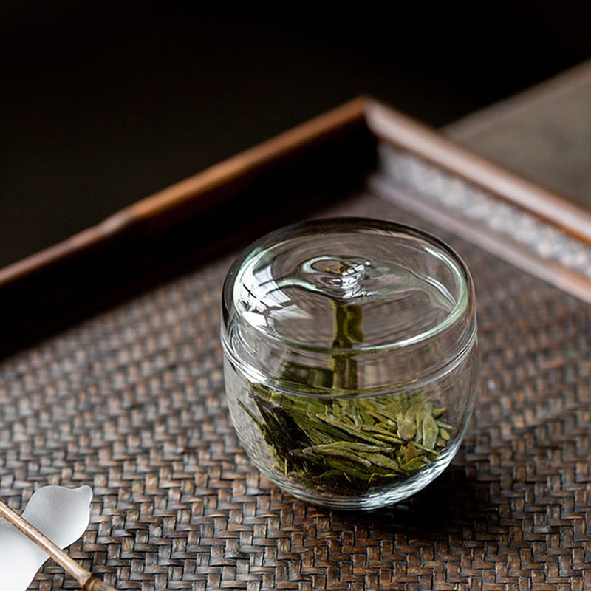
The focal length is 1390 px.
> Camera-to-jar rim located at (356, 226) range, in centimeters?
Roughly 42.6 cm from the viewpoint.
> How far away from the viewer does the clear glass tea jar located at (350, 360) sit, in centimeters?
38.4 cm.
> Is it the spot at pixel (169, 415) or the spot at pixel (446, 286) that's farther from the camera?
Farther: the spot at pixel (169, 415)
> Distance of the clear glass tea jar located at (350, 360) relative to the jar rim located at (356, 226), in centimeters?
Around 5.8 cm, point to point.
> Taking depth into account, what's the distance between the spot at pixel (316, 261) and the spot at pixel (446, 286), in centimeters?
roughly 3.9 cm
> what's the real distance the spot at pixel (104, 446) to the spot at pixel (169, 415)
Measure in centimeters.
Roughly 2.5 cm.
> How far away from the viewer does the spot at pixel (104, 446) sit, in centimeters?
About 45.6 cm.
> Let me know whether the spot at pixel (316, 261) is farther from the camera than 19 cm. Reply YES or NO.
YES
